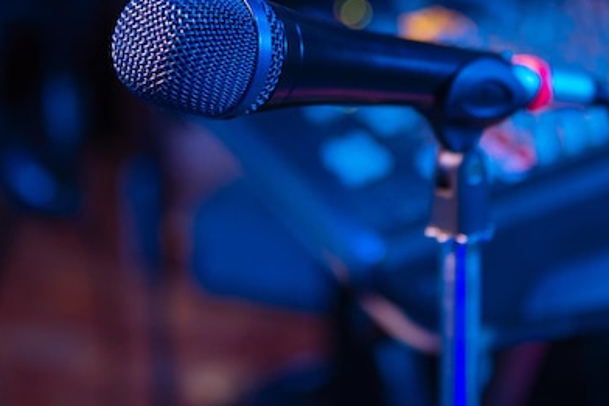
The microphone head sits 22.0 inches from the camera.
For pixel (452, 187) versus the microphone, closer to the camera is the microphone.
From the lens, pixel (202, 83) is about 22.0 inches away.
